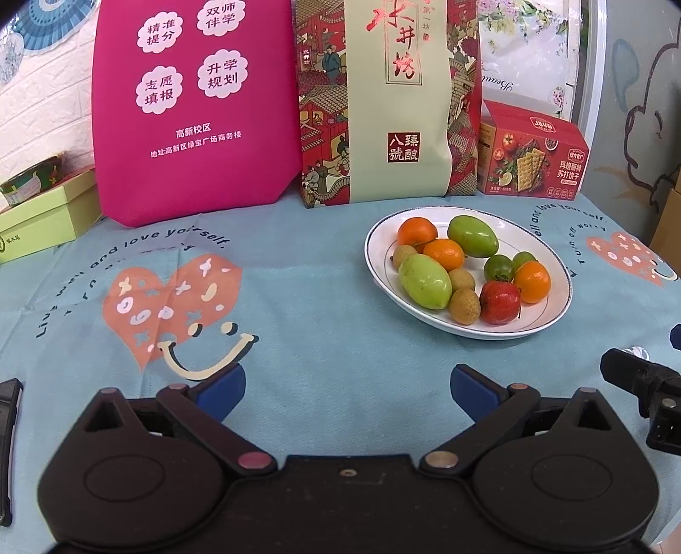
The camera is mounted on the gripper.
(1) The spot at pixel x=412, y=224 vs the spot at pixel x=614, y=218: is the first one farther from the camera?
Solution: Nope
(2) Estimate depth: the spot at pixel x=546, y=261.
Solution: About 11.2 inches
(3) Of the two, the spot at pixel x=136, y=123 and the spot at pixel x=551, y=344, which is closest to the camera?
Solution: The spot at pixel x=551, y=344
(4) If you measured straight from the spot at pixel x=614, y=218 to the spot at pixel x=412, y=224 with a ruler, what would you get?
Solution: About 35.9 inches
(5) closer to camera: the spot at pixel x=109, y=113 or the spot at pixel x=508, y=183?
Solution: The spot at pixel x=109, y=113
(6) Taking depth into account, what's the distance between the spot at pixel x=109, y=113 and the spot at pixel x=136, y=123?
Solution: About 2.1 inches
